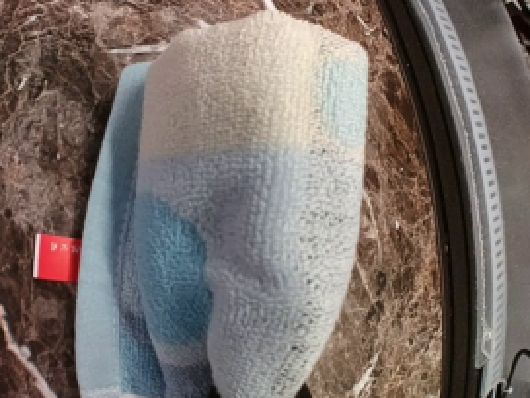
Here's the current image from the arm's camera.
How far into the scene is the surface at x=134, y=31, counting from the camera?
4.4 inches
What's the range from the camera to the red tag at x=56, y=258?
3.6 inches
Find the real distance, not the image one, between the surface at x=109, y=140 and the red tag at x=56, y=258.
1.8 inches
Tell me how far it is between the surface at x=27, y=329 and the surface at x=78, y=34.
4.6 inches
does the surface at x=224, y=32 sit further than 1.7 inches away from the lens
Yep
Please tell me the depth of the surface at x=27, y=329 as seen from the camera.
3.2 inches
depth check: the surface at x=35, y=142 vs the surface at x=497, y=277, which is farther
The surface at x=497, y=277
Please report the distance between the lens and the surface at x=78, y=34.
4.0 inches
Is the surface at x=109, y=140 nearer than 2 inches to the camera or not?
Nope
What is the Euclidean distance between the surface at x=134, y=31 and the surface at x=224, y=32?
3.0 inches
